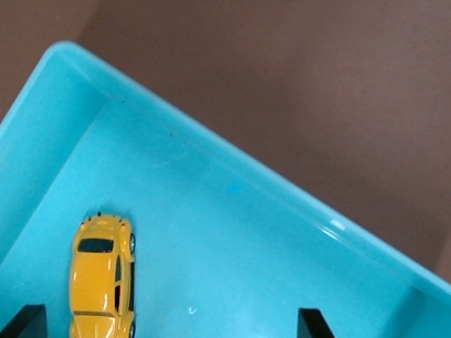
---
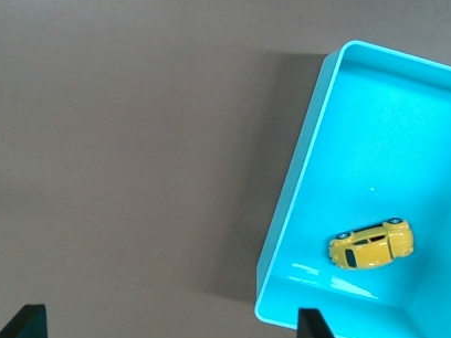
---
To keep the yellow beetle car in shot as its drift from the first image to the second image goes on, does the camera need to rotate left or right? Right.
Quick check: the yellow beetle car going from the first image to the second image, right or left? Right.
